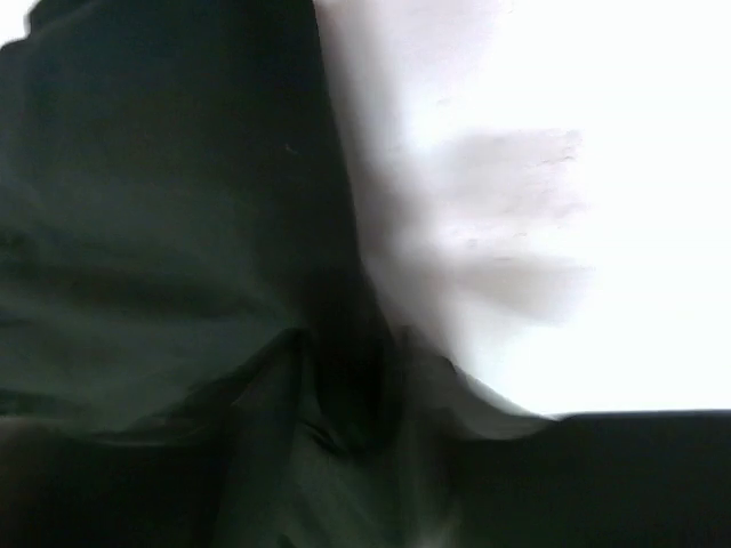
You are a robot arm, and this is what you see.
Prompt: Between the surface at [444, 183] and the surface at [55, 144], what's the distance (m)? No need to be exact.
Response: 0.18 m.

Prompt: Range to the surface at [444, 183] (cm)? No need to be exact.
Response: 16 cm.

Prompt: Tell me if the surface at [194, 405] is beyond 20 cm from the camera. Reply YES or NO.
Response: NO.

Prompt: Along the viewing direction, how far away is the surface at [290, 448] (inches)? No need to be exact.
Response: 5 in.

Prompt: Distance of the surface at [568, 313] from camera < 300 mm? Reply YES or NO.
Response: YES.

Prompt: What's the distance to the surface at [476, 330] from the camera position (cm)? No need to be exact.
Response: 17 cm.

